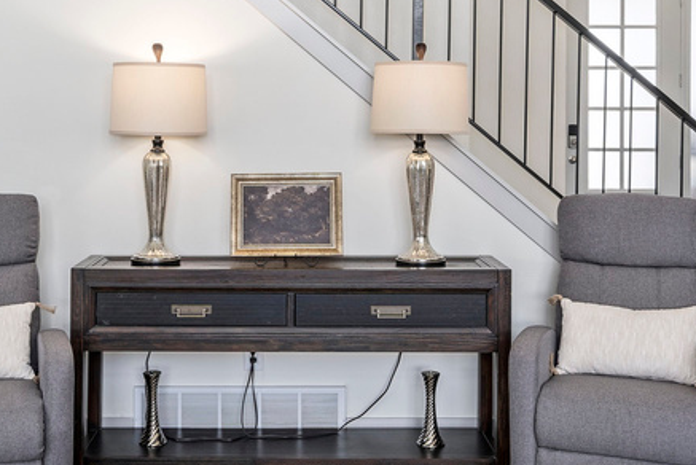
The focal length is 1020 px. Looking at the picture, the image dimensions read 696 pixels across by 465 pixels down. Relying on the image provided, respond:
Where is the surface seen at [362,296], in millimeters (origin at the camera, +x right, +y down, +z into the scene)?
(44, 211, 3489)

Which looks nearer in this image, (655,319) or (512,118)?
(655,319)

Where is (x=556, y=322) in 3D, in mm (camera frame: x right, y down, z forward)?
(715, 301, 3637)

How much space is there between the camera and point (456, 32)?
492 cm

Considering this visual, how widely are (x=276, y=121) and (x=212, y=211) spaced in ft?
1.37

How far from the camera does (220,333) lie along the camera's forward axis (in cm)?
346

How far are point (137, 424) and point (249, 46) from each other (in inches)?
58.8

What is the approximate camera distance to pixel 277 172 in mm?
3858

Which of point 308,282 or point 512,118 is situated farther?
point 512,118

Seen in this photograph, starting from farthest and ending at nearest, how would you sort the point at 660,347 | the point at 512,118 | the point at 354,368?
1. the point at 512,118
2. the point at 354,368
3. the point at 660,347

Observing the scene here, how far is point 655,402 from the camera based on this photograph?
313 cm

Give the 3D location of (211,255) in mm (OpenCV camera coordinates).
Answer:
(-520, 83, 3859)

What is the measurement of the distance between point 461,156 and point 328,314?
2.77 feet

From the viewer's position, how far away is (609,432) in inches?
123

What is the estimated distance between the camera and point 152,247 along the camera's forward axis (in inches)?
142

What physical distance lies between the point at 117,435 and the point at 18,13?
1606mm

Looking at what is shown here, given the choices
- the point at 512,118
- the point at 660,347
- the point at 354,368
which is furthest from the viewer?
the point at 512,118

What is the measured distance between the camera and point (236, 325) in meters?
3.47

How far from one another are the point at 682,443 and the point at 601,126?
4.84 m

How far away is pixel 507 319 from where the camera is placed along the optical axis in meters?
3.53

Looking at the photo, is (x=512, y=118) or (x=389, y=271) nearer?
(x=389, y=271)

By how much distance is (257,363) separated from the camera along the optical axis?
396 centimetres

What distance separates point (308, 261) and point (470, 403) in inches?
34.5
